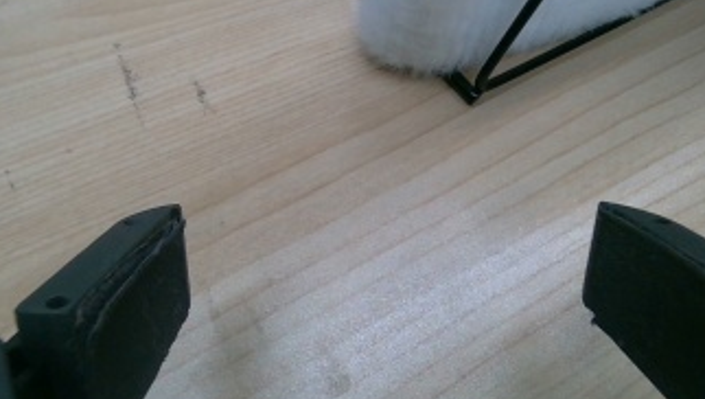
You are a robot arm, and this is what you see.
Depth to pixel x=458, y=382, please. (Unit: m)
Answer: 0.116
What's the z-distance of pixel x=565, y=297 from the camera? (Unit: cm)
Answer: 12.5
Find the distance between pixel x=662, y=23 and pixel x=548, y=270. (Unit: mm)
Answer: 109
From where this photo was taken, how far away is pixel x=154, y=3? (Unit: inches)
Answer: 7.1
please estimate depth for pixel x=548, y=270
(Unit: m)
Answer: 0.129
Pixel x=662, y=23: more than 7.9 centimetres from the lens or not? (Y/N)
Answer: Y
